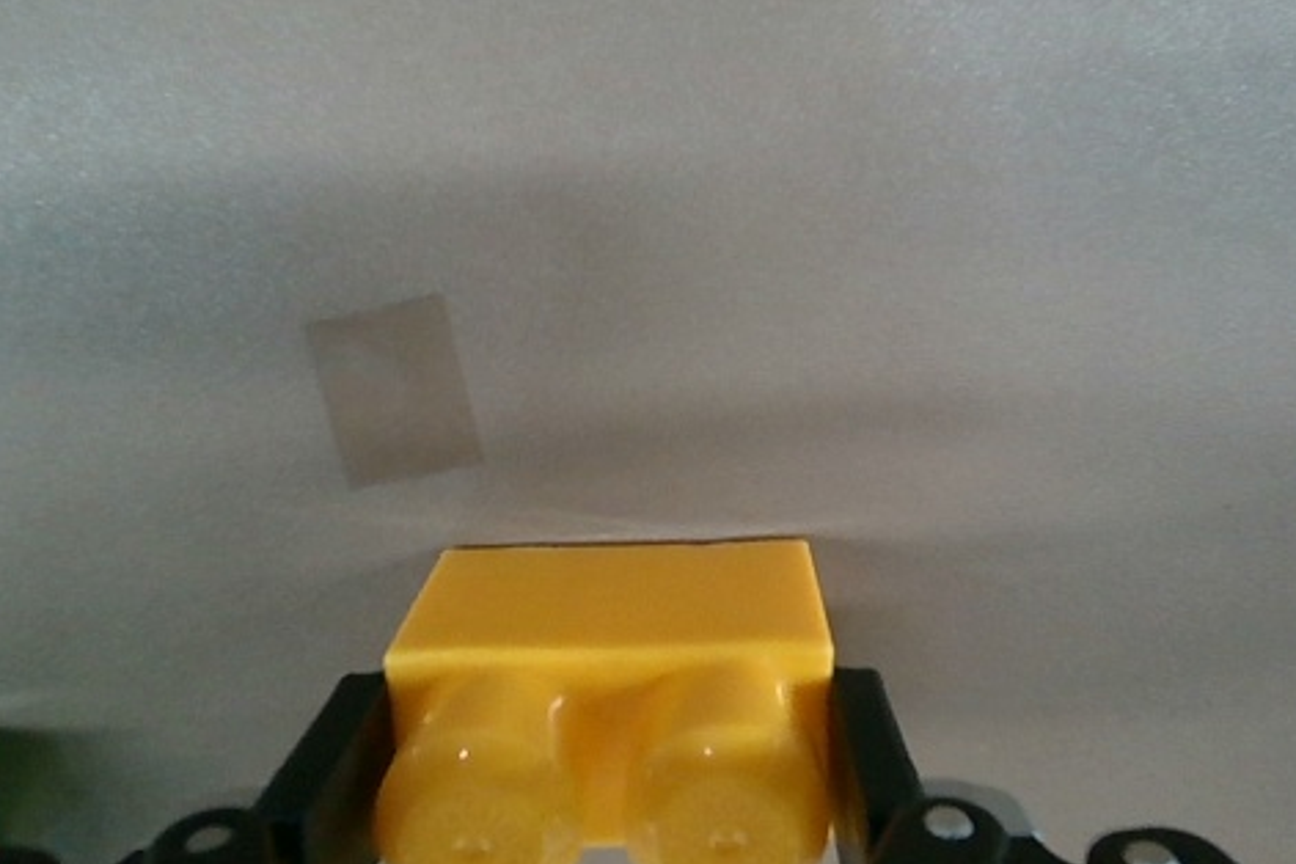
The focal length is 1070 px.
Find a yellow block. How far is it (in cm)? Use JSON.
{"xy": [590, 694], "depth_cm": 14.8}
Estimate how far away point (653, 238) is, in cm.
17.6
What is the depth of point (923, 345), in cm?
17.9
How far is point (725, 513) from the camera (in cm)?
18.3
